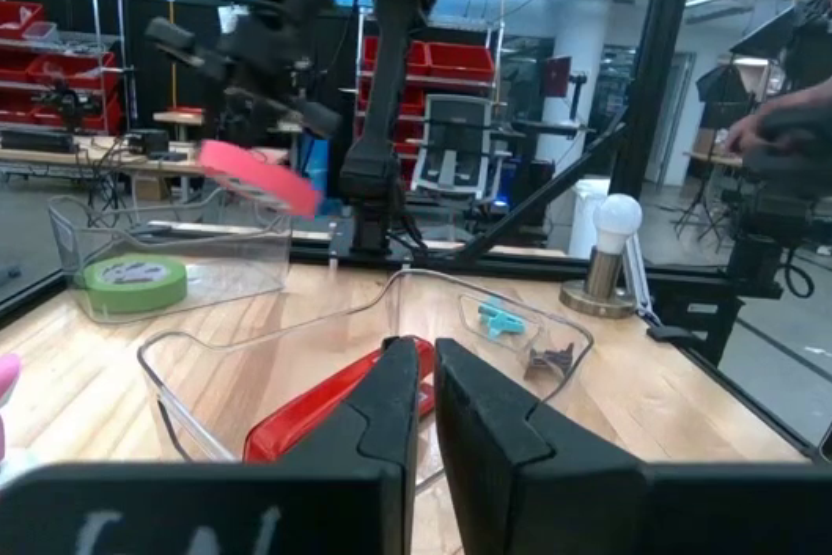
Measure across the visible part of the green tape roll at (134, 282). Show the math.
True size ~ 6.2 cm
Opposite edges: (133, 255), (138, 312)
Size in the image = sqrt((138 - 133)**2 + (312 - 255)**2) = 57 px
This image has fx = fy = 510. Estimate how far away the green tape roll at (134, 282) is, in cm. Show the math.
Depth = focal length * true size / size in the image = 510 * 6.2 / 57 = 55.5 cm
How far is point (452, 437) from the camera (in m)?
0.088
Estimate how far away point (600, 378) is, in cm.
50.6
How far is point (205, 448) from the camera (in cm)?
36.3
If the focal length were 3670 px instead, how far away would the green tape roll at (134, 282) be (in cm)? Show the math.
Depth = focal length * true size / size in the image = 3670 * 6.2 / 57 = 399.2 cm
